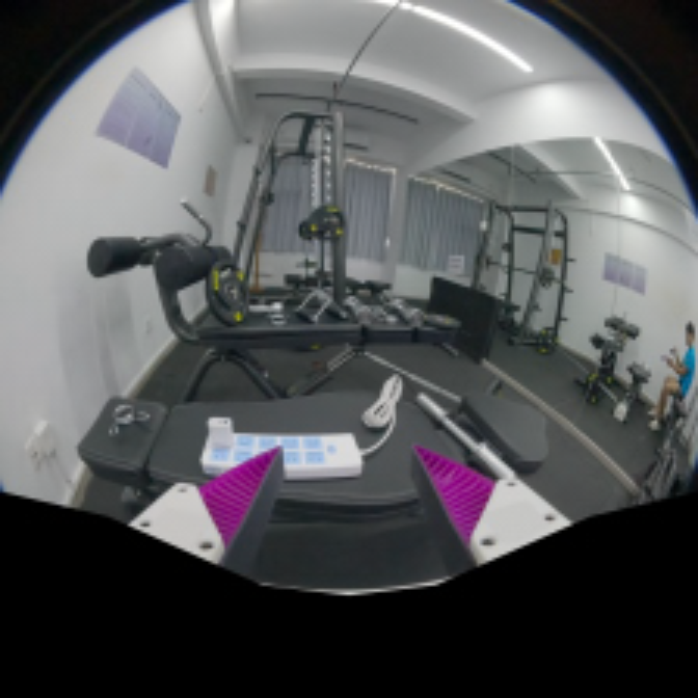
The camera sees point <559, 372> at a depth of 8.5 feet.
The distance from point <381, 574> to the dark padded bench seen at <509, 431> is 2.1 feet.
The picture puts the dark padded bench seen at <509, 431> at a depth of 2.1 feet.
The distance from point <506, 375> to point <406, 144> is 13.3 feet.
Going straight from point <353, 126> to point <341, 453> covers 15.2 feet.
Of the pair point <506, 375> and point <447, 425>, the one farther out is point <506, 375>.
